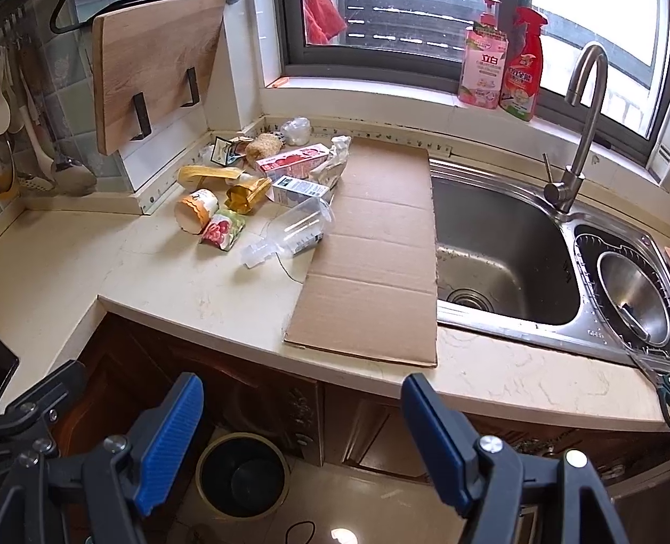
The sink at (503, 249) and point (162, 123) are 74.5 cm apart.
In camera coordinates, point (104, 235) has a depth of 46.8 cm.
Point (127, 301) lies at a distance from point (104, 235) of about 19.0 cm.
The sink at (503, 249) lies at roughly 66.4 cm from the camera.
